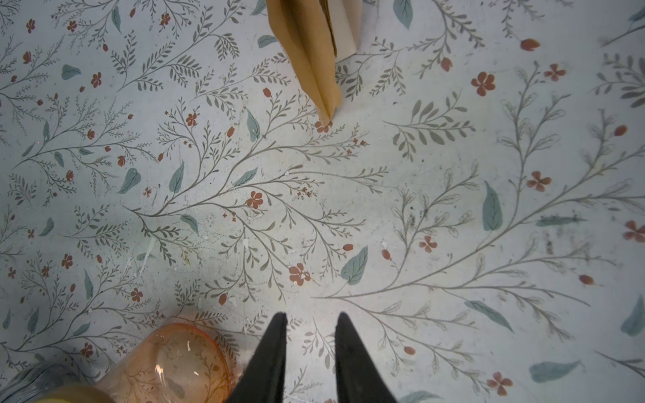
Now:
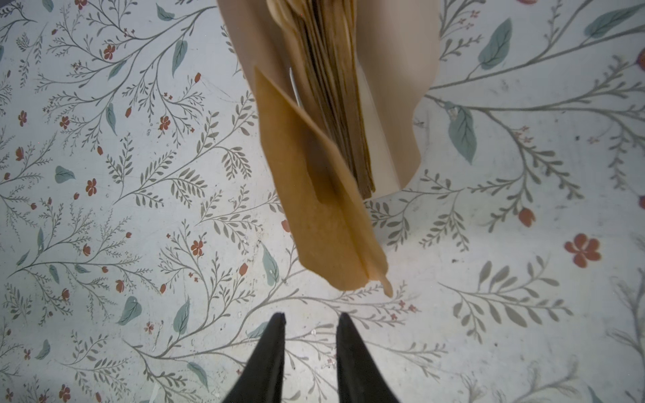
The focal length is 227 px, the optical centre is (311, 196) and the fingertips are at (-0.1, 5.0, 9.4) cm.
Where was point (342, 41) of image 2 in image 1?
out of view
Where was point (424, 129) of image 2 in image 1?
[375, 6]
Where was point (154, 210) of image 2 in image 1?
[154, 93]
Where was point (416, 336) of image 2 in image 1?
[365, 163]
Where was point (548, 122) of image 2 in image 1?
out of view
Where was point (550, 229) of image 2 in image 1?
[461, 71]
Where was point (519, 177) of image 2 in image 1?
[442, 35]
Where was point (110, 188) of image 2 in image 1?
[114, 79]
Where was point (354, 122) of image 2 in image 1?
out of view
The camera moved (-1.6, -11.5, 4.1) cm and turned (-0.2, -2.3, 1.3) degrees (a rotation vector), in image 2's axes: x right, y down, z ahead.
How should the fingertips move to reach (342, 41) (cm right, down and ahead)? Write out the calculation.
Same point in image 1: out of view, so can't triangulate
Depth ≈ 8.4 cm
Right of the camera ≈ 1.2 cm
Down from the camera ≈ -5.4 cm
Offset = (right, down, depth) − fingertips = (1.2, -5.4, 8.4) − (-0.1, 5.0, 9.4) = (1.3, -10.4, -1.0) cm
Is that point where the fingertips would close? no
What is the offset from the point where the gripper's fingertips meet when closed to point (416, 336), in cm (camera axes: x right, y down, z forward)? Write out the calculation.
Same point in image 1: (365, 163)
Lens distortion: small
Corrected for the turn = (365, 163) rotated by (0.2, 2.3, -1.3) degrees = (374, 161)
Disparity in y = 161 − 336 = -175 px
Pixels from centre = 161 − 196 = -35 px
Depth = (focal length × move down − pixels from centre × move ahead) ÷ disparity = (227 × (-11.5) − (-35) × 4.1) ÷ (-175) = (-2610.5 − (-143.5)) ÷ (-175) = -2467 ÷ (-175) = 14.1 cm
Right of the camera ≈ 6.6 cm
Down from the camera ≈ 8.2 cm
Offset = (right, down, depth) − fingertips = (6.6, 8.2, 14.1) − (-0.1, 5.0, 9.4) = (6.7, 3.2, 4.7) cm
Is that point where the fingertips would close? no
